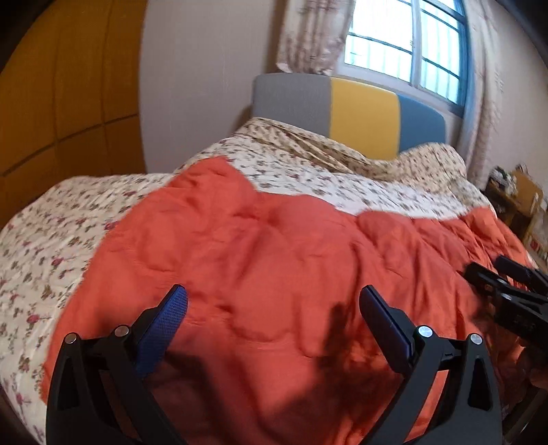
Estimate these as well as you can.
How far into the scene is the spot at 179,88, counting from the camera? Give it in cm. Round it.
Approx. 112 cm.
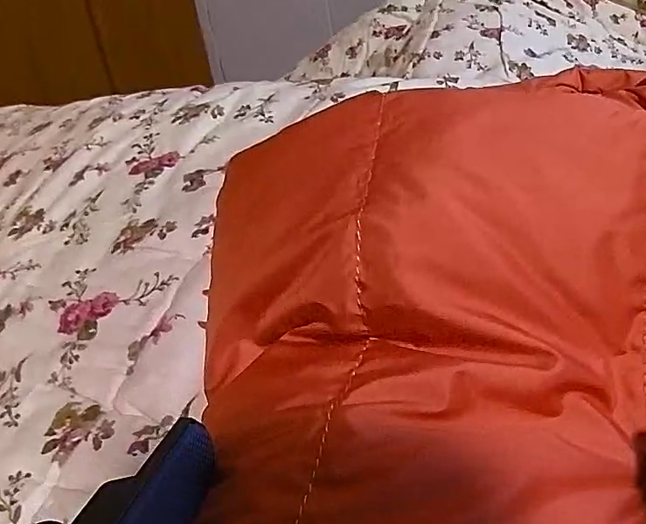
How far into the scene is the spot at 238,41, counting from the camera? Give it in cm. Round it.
Approx. 152 cm.
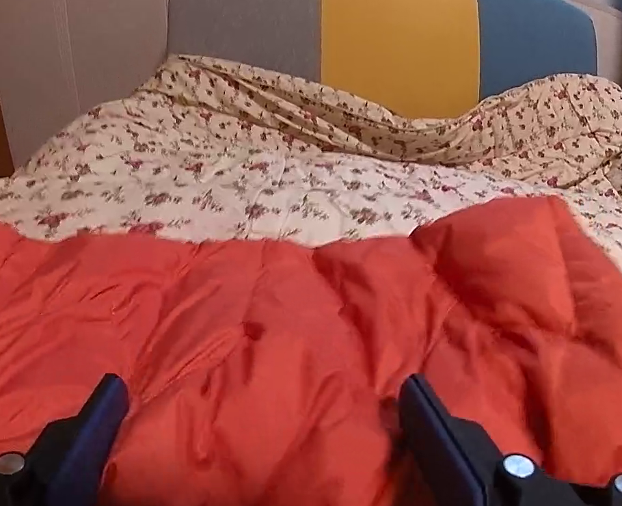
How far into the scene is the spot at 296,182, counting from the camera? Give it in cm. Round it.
Approx. 56 cm.
